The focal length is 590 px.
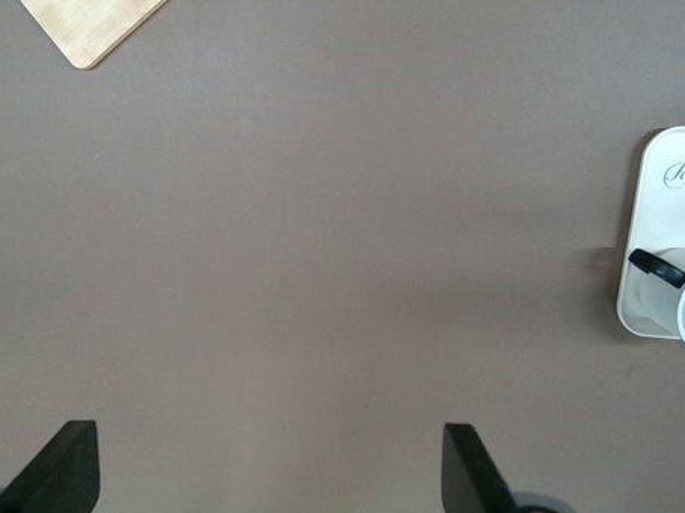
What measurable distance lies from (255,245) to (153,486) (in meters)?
0.326

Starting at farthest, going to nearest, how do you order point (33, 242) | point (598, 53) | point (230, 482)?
point (230, 482), point (33, 242), point (598, 53)

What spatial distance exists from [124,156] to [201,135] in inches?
3.47

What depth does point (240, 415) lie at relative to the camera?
2.224ft

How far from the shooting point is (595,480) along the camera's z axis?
0.691 metres

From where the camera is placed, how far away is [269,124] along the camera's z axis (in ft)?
1.986

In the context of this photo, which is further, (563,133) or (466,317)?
(466,317)

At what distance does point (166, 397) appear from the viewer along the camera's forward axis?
0.674 meters

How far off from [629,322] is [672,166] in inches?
6.57

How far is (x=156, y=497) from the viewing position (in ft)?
2.305

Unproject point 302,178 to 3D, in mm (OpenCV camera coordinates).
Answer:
(-43, -83, 617)

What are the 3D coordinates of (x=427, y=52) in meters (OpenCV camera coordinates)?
(0.085, -0.207, 0.588)

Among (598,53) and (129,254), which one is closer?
(598,53)

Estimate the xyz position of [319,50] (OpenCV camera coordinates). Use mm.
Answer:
(-24, -211, 589)

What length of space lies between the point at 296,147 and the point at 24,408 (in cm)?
44.9

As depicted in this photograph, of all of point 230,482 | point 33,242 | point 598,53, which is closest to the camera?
point 598,53

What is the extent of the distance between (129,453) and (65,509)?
619 mm

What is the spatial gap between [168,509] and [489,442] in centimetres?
39.0

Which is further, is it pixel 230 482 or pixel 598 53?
pixel 230 482

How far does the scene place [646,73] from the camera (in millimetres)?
593

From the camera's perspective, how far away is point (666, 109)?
0.600 m

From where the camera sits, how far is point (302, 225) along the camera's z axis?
0.629 metres

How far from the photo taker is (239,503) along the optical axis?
0.703 meters
